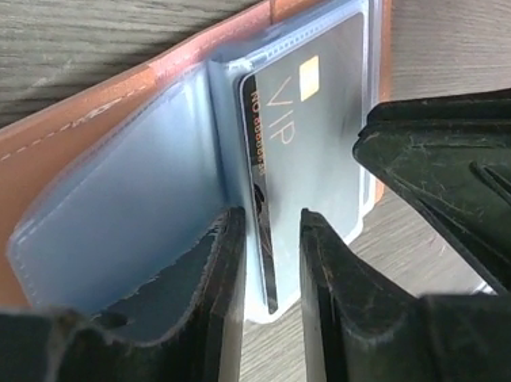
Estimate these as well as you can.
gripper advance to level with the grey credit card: 1in.
